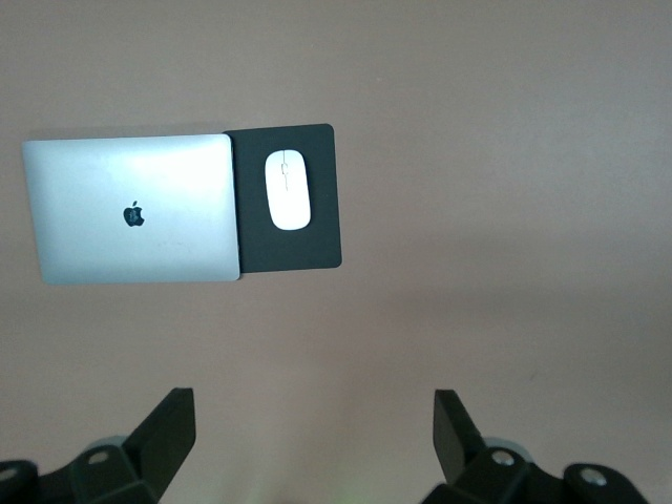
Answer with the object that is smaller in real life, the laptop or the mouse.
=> The mouse.
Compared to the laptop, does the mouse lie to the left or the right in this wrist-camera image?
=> Right.
